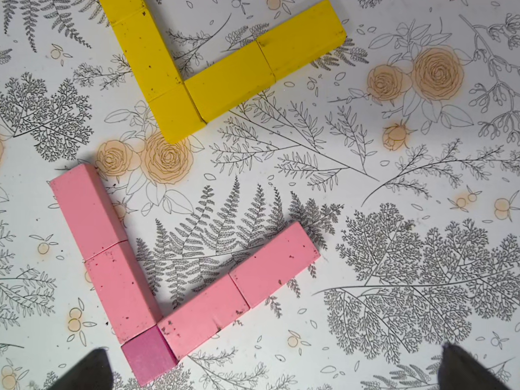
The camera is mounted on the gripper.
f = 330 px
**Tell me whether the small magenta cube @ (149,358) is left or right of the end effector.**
For the small magenta cube @ (149,358), it's left.

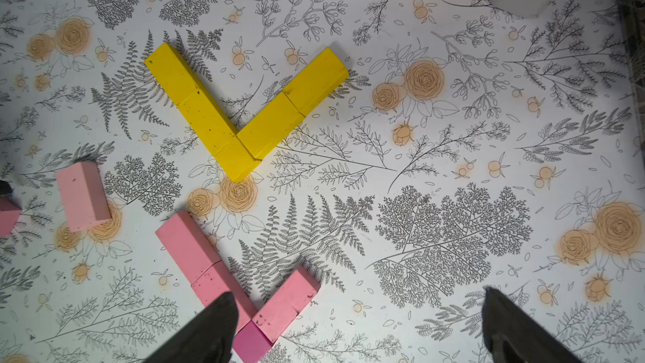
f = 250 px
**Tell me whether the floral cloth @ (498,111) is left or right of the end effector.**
For the floral cloth @ (498,111), it's right.

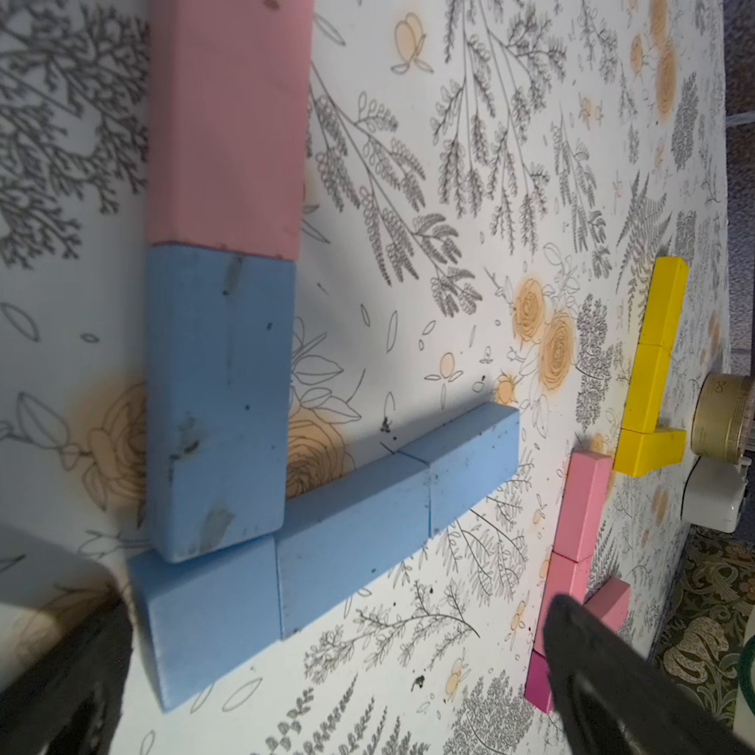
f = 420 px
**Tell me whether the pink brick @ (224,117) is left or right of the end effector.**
For the pink brick @ (224,117), it's left.

